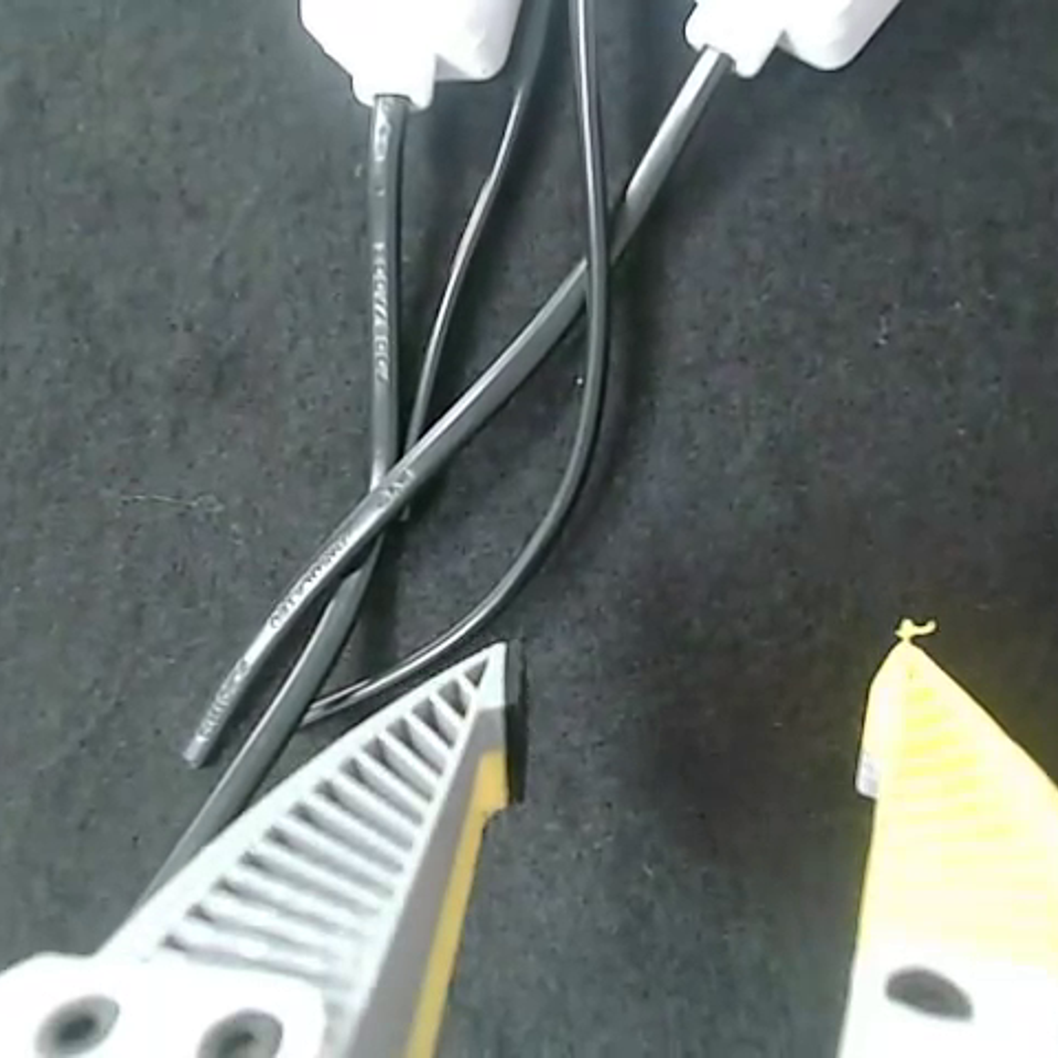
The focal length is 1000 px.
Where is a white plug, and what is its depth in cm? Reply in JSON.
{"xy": [400, 45], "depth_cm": 14.6}
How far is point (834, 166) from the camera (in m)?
0.141
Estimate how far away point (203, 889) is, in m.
0.088
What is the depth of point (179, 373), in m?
0.169
